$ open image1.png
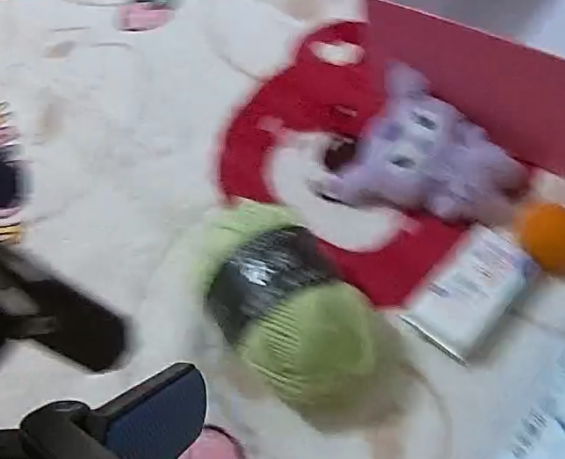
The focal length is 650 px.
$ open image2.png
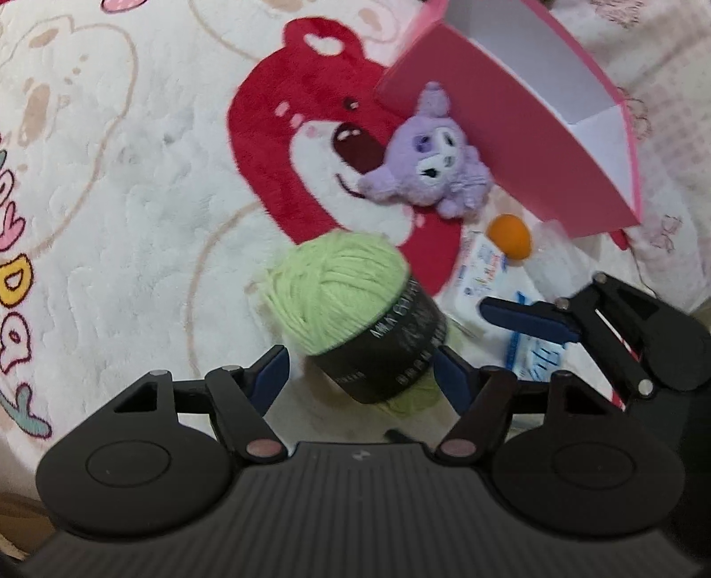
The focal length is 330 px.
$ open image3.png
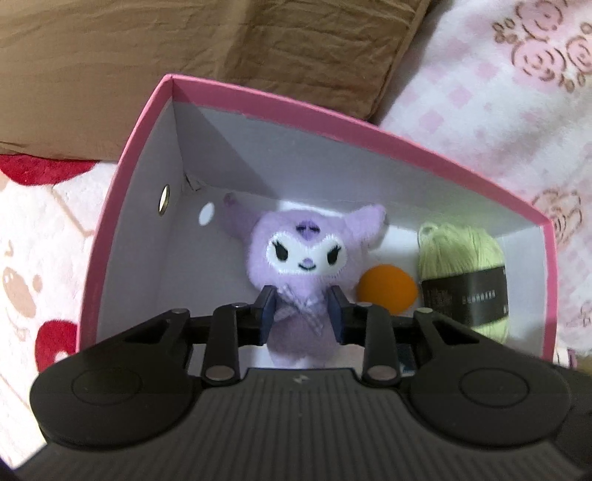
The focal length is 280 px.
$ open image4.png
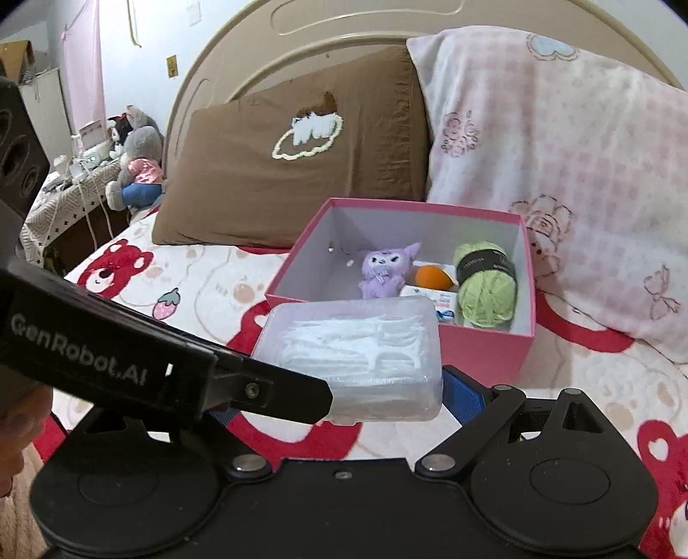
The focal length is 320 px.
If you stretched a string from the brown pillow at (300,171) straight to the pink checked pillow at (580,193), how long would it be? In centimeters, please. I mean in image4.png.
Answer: Taking depth into account, the brown pillow at (300,171) and the pink checked pillow at (580,193) are 44.0 cm apart.
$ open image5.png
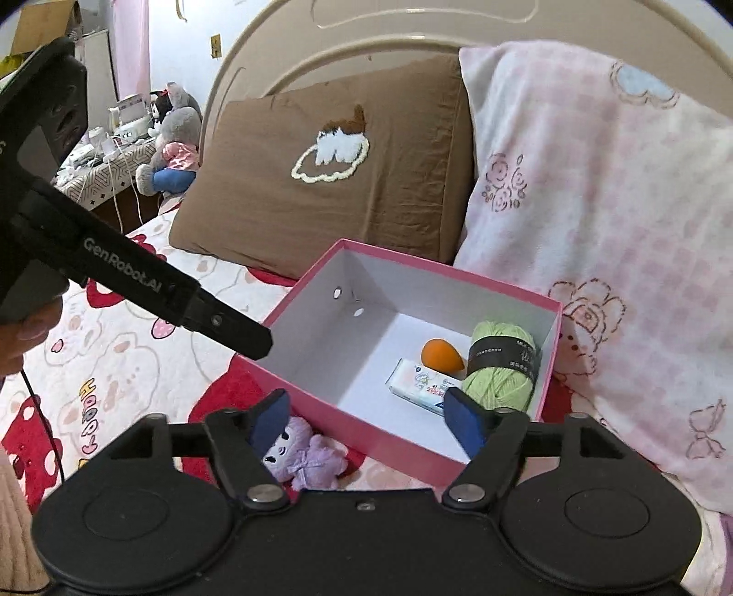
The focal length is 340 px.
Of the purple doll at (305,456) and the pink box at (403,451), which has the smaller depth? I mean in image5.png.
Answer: Of the purple doll at (305,456) and the pink box at (403,451), the shallower in depth is the pink box.
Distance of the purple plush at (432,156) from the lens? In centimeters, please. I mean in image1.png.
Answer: From where the picture was taken, the purple plush at (432,156) is about 41.3 cm away.
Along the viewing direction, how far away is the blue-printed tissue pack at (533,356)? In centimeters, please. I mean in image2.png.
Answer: The blue-printed tissue pack at (533,356) is at a depth of 27.1 cm.
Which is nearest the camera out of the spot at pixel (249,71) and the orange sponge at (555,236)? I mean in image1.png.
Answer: Checking the spot at pixel (249,71) against the orange sponge at (555,236), the one with less depth is the orange sponge at (555,236).
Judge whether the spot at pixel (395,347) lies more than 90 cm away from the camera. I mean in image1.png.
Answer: No.
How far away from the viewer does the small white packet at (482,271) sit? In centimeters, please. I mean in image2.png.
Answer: The z-distance from the camera to the small white packet at (482,271) is 25.9 cm.
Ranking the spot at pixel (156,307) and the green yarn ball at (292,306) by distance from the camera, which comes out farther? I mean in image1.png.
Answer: From the camera's viewpoint, the farther of the spot at pixel (156,307) and the green yarn ball at (292,306) is the spot at pixel (156,307).
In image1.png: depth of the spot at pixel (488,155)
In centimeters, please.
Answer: The spot at pixel (488,155) is at a depth of 40.6 cm.
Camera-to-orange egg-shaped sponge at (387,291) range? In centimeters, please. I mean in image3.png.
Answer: Looking through the camera, the orange egg-shaped sponge at (387,291) is about 18.2 cm away.
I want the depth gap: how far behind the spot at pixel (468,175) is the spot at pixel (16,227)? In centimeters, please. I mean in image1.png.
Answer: The depth of the spot at pixel (16,227) exceeds that of the spot at pixel (468,175) by 7.5 cm.
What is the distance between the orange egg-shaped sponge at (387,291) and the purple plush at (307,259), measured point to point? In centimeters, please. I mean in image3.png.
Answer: Measured point to point, the orange egg-shaped sponge at (387,291) and the purple plush at (307,259) are 6.5 cm apart.
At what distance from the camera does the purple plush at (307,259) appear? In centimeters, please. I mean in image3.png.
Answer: From the lens, the purple plush at (307,259) is about 16.1 cm away.
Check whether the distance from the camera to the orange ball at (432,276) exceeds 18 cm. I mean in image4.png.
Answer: Yes.
